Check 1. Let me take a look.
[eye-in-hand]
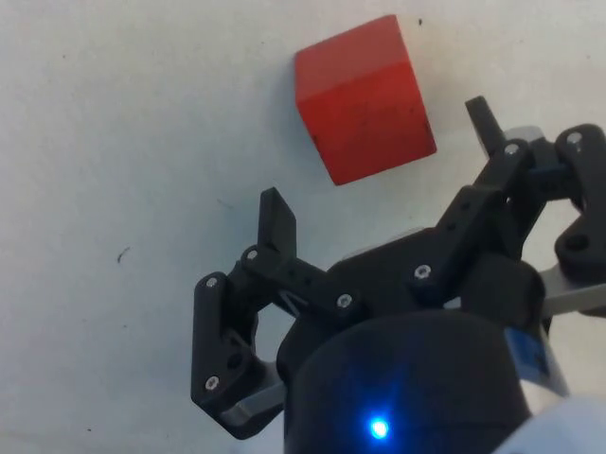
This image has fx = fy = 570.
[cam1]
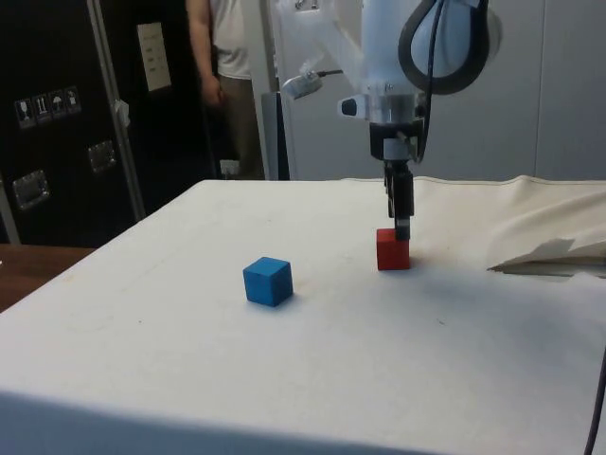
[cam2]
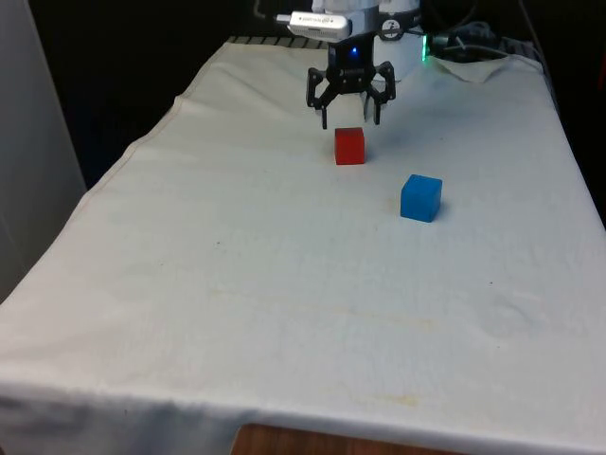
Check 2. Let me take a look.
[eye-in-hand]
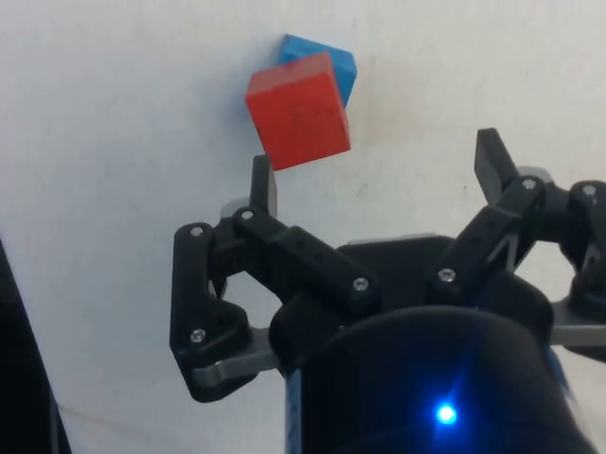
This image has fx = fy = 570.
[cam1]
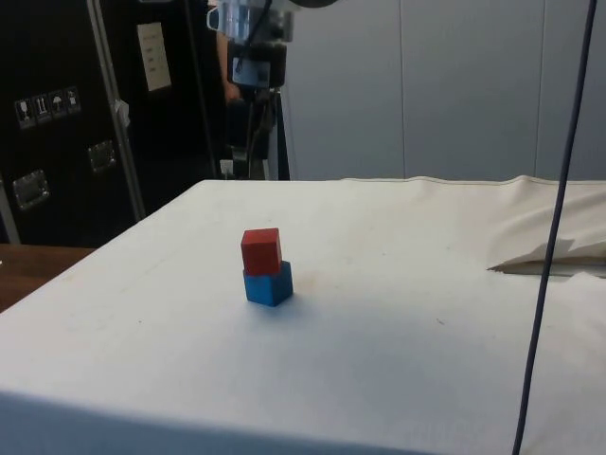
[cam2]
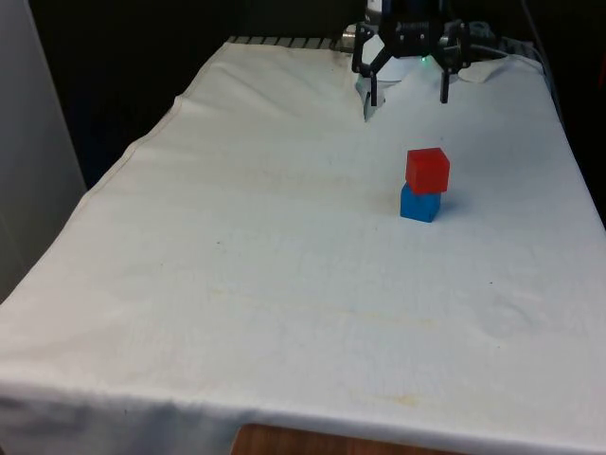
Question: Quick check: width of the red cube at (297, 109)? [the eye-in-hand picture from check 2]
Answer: 5.0 centimetres

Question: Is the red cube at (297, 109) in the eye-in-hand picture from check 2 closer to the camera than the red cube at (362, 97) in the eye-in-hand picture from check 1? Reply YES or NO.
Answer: NO

